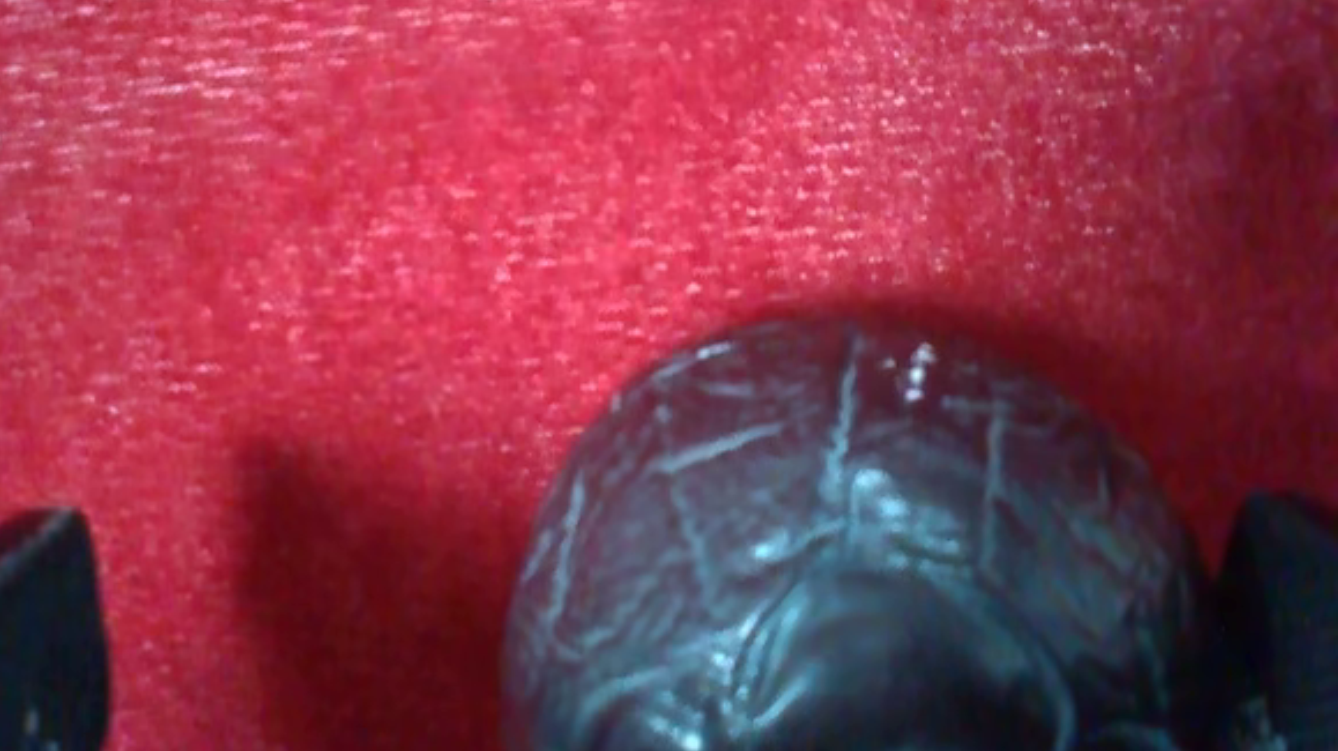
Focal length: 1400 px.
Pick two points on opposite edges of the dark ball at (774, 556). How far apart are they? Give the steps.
Physical size ~ 5.3 cm
Opposite edges: (525, 556), (1191, 556)
Size in pixels = 1191 - 525 = 666 px
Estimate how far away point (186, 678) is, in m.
0.157
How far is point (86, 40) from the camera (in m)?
0.141
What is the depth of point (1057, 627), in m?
0.100
